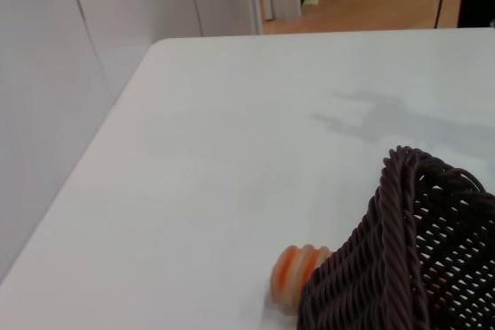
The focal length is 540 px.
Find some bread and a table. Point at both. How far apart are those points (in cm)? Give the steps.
Bread: pixel (293, 273), depth ≈ 46.6 cm
Table: pixel (260, 125), depth ≈ 71.4 cm
Gap across the image ≈ 17.0 cm
Depth gap = 71.4 - 46.6 = 24.8 cm
Straight-line distance = √(gap across the image² + depth gap²) = √(17.0² + 24.8²) = 30.1 cm
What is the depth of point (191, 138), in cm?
70.8
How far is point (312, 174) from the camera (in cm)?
62.9
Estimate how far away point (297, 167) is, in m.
0.64
